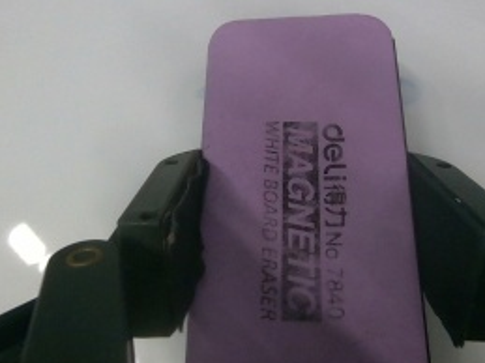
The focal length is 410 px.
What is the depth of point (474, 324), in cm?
7.0
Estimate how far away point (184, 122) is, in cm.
13.7
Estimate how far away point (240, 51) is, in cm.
10.4
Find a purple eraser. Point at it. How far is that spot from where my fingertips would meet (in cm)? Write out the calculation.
Where the fingertips would meet: at (293, 186), depth ≈ 11.2 cm
Purple eraser: at (308, 319), depth ≈ 8.1 cm
Ahead = object depth - fingertip depth = 8.1 - 11.2 = -3.1 cm
Right of the fingertips ≈ 0.0 cm
Down from the fingertips ≈ 2.5 cm
Total distance = √(ahead² + right² + down²) = √((-3.1)² + 0.0² + 2.5²) = 4.0 cm
